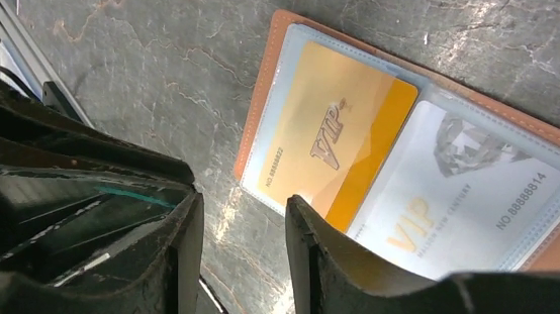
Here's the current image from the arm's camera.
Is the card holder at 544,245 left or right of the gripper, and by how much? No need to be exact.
right by 104 millimetres

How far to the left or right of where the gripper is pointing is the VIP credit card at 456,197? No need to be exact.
right by 82 millimetres

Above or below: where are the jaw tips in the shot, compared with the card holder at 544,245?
above

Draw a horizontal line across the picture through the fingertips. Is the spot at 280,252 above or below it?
below

